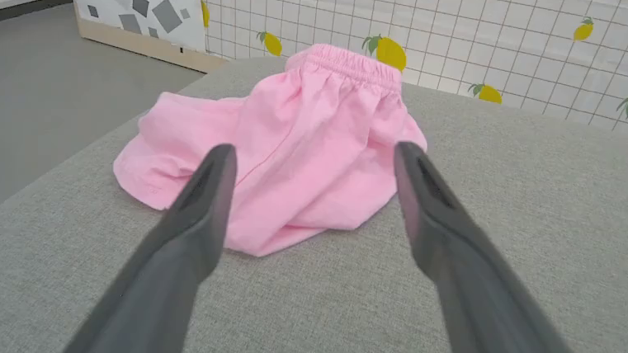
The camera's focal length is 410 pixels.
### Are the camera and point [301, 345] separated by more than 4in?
yep

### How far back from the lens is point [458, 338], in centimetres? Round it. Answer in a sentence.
Point [458, 338] appears at a camera distance of 7cm.

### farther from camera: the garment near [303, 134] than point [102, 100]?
nope

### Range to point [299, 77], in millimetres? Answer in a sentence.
The camera is separated from point [299, 77] by 267mm.

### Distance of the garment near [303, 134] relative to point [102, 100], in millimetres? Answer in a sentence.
The distance of point [102, 100] from the garment near [303, 134] is about 1072mm.

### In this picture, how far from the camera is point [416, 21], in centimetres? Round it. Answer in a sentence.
From where the picture was taken, point [416, 21] is about 92cm away.

